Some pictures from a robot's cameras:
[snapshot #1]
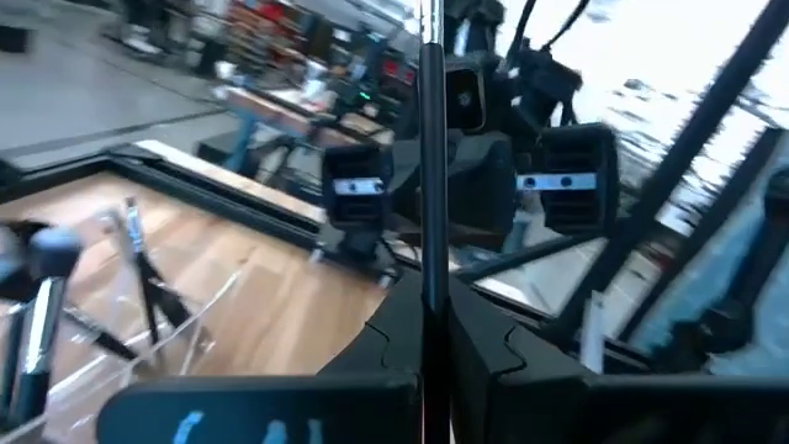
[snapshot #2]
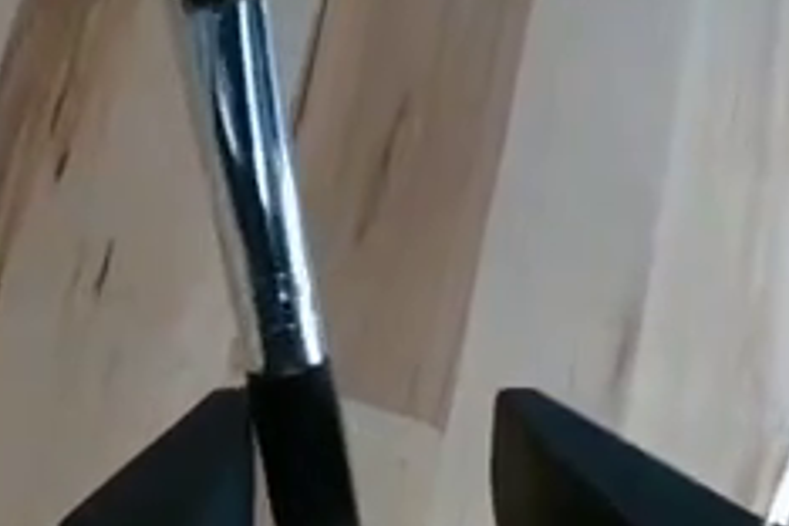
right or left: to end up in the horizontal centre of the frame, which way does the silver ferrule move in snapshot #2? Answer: right
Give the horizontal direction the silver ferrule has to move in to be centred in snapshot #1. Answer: right
